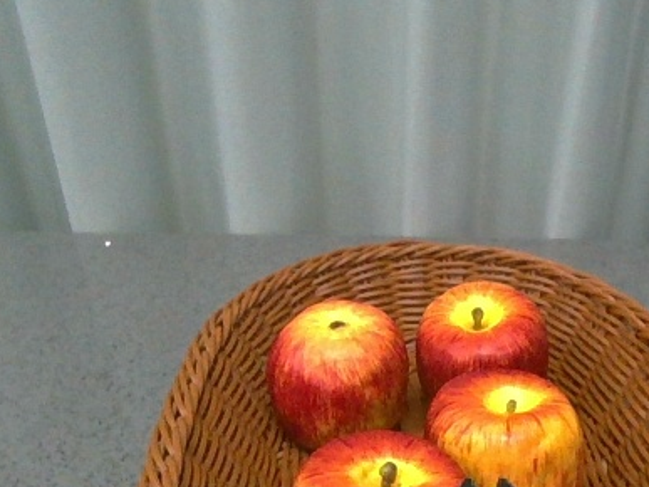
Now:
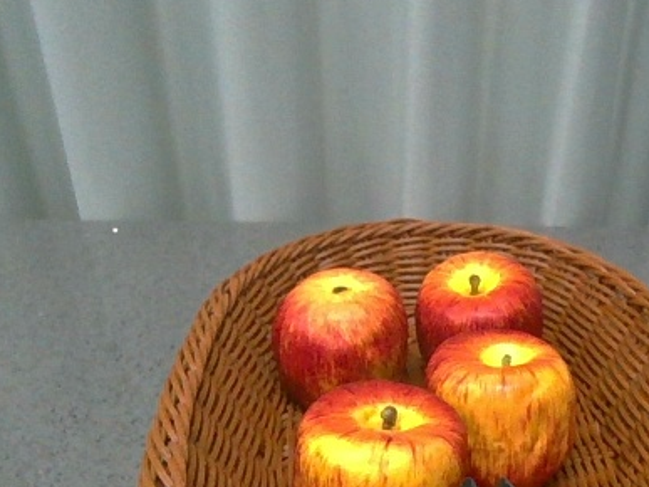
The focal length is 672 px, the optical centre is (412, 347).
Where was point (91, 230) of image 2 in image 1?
[83, 244]
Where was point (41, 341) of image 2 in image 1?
[29, 367]
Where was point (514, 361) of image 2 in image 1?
[519, 408]
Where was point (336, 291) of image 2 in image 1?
[333, 326]
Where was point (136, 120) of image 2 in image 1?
[129, 129]
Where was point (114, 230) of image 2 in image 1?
[107, 244]
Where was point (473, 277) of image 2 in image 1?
[476, 311]
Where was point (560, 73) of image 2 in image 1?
[565, 82]
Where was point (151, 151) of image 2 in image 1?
[145, 162]
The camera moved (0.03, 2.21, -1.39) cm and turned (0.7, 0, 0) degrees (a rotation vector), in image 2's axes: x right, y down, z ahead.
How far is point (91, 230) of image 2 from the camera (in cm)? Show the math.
Match in image 1: (83, 244)
Lens distortion: small
With the camera's turn undone = (83, 244) rotated by (-0.7, 0, 0) degrees = (84, 252)
Parallax in y = 252 - 230 = 22 px
Pixels from centre = 252 - 347 = -95 px
Depth = (focal length * move down - pixels from centre * move ahead) / parallax = (672 * 2.21 - (-95) * (-1.39)) / 22 = (1485.12 - 132.05) / 22 = 1353.07 / 22 = 61.5 cm
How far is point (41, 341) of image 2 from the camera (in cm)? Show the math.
Match in image 1: (29, 367)
Lens distortion: small
With the camera's turn undone = (29, 367) rotated by (-0.7, 0, 0) degrees = (29, 375)
Parallax in y = 375 - 341 = 34 px
Pixels from centre = 375 - 347 = 28 px
Depth = (focal length * move down - pixels from centre * move ahead) / parallax = (672 * 2.21 - 28 * (-1.39)) / 34 = (1485.12 - (-38.92)) / 34 = 1524.04 / 34 = 44.8 cm
